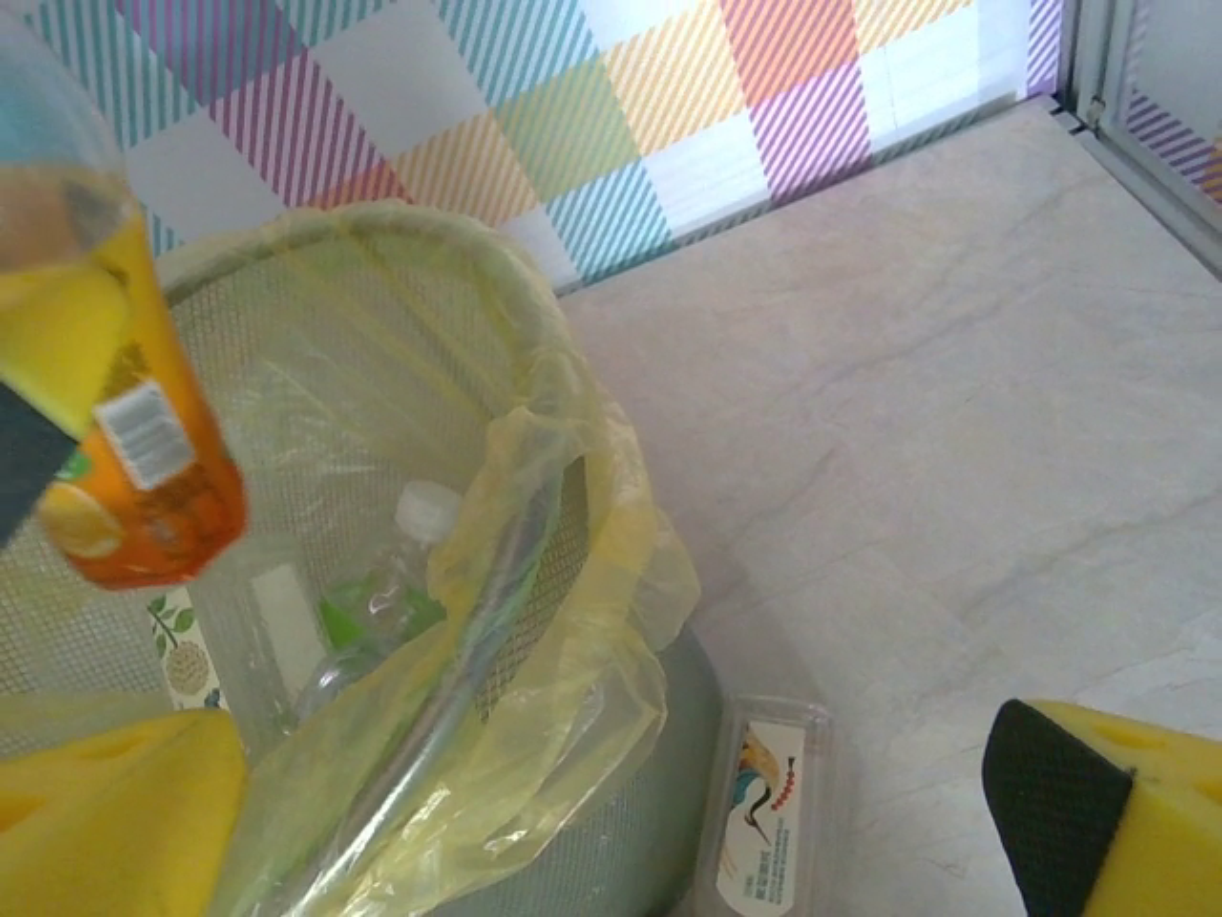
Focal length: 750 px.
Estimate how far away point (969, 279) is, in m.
0.503
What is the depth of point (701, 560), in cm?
46.3
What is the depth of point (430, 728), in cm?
15.1
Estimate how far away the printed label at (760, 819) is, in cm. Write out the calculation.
Actual span ~ 2.9 cm
Endpoints: (729, 815), (799, 824)
Span in pixels = sqrt((799 - 729)**2 + (824 - 815)**2) = 71 px
Distance = focal length * actual span / span in pixels = 750 * 2.9 / 71 = 30.6 cm
